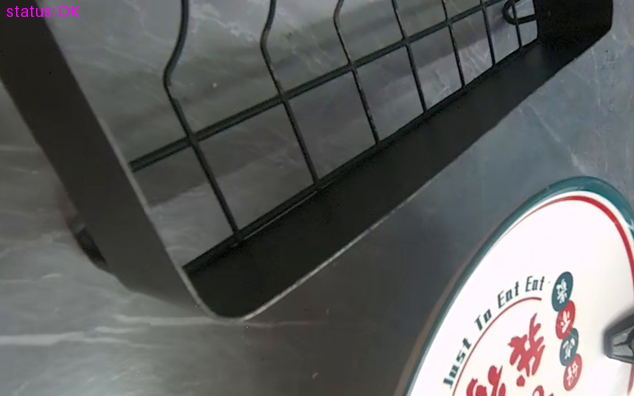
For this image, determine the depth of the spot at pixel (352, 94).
21.9 centimeters
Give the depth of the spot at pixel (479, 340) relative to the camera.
16.9 centimeters
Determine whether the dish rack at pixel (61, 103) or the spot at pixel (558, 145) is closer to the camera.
the dish rack at pixel (61, 103)
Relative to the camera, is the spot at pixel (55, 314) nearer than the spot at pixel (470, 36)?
yes
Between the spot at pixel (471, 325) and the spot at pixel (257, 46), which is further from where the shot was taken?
the spot at pixel (257, 46)
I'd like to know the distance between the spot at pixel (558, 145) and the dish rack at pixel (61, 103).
35.2 centimeters
